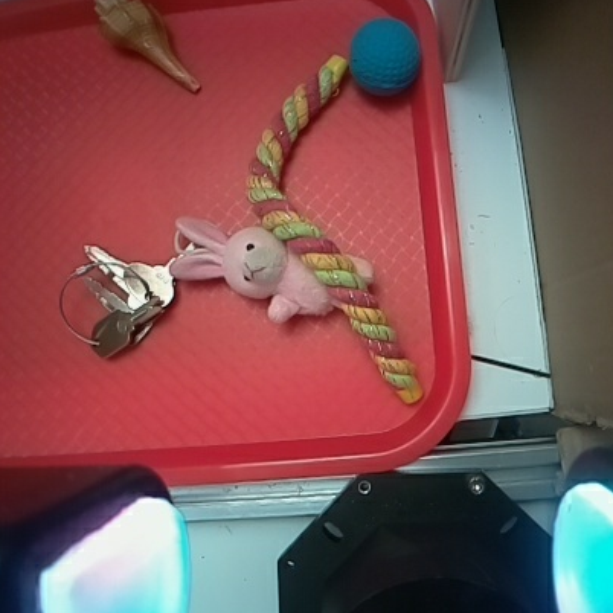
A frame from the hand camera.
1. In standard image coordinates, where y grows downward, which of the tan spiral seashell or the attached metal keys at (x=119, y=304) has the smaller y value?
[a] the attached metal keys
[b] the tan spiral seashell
b
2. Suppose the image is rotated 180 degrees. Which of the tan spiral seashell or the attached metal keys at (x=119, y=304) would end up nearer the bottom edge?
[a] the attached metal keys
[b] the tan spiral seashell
b
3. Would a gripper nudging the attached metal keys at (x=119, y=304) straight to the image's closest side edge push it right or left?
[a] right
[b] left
b
